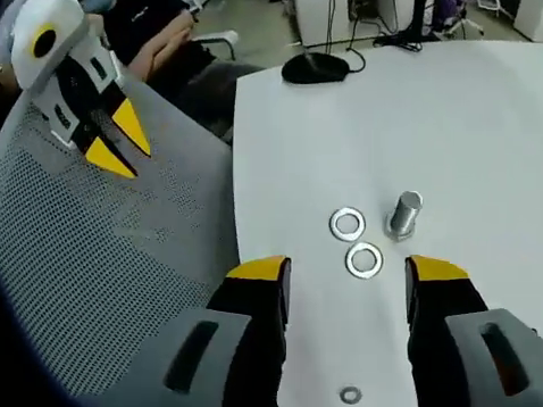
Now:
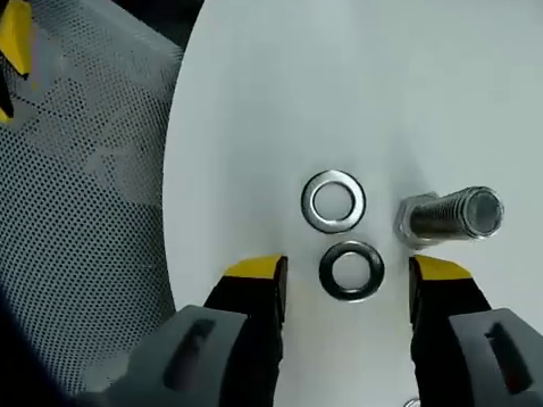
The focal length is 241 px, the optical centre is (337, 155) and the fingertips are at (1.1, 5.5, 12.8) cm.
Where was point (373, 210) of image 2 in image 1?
[371, 224]
